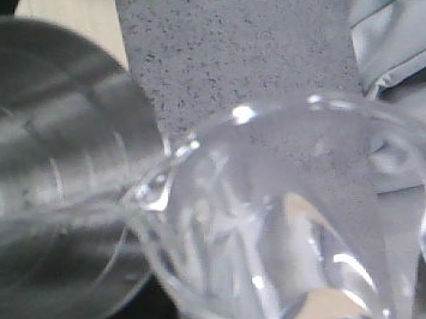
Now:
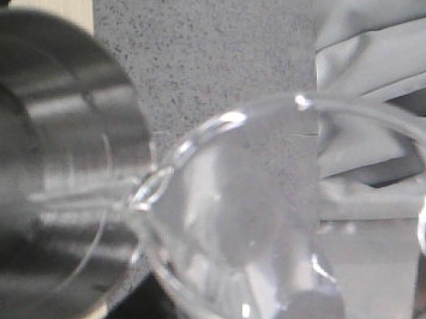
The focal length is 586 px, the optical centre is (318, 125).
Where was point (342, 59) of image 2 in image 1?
[379, 30]
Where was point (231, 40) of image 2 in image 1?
[262, 29]
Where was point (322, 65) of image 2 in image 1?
[359, 39]
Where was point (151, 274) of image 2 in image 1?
on the gripper
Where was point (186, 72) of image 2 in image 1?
[222, 67]
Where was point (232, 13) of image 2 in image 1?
[259, 2]
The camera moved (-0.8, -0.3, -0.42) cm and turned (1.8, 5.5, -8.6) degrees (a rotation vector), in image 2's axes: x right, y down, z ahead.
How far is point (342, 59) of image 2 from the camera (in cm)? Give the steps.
Same point in image 1: (379, 30)
Lens distortion: small
Corrected for the turn = (379, 30) rotated by (-1.8, -5.5, 8.6) degrees = (335, 55)
Parallax in x = 335 - 342 = -7 px, too small to triangulate
Estimated depth ≈ 59.3 cm
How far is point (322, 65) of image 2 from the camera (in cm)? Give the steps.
Same point in image 1: (359, 39)
Lens distortion: small
Corrected for the turn = (359, 39) rotated by (-1.8, -5.5, 8.6) degrees = (314, 61)
Parallax in x = 314 - 322 = -8 px, too small to triangulate
Estimated depth ≈ 59.8 cm
